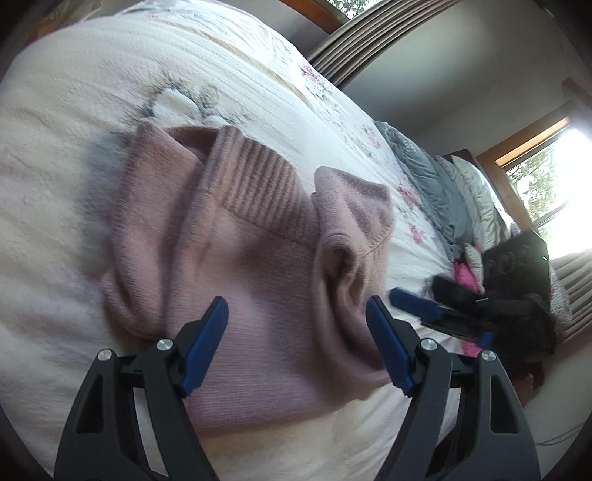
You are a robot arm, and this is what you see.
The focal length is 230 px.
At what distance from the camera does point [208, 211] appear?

15.3 centimetres

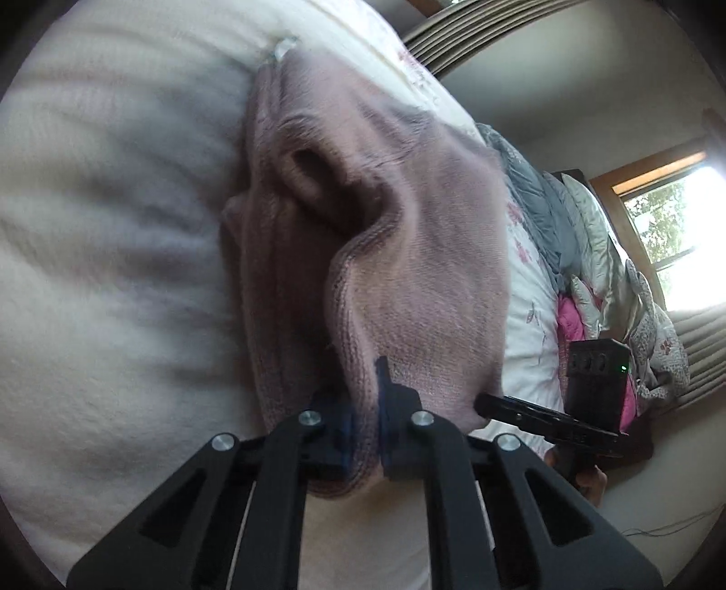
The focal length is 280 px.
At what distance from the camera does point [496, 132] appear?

99.0 centimetres

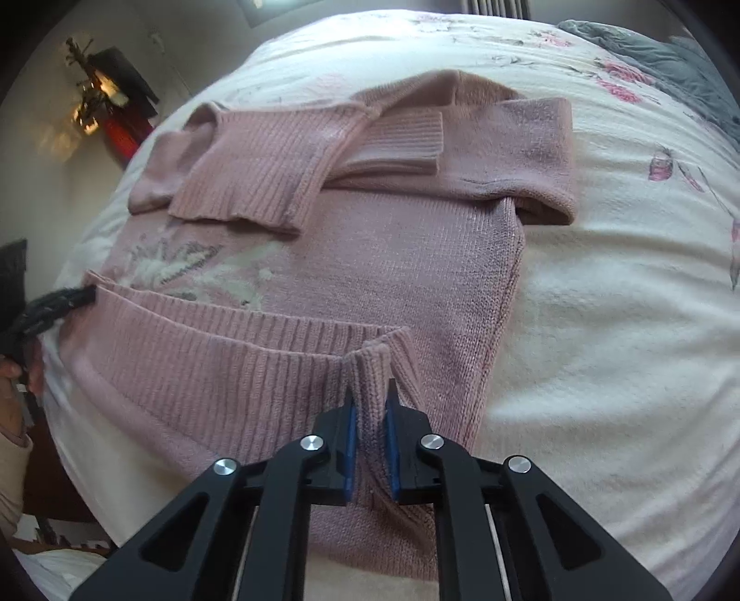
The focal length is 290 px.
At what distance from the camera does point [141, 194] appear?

25.2 centimetres

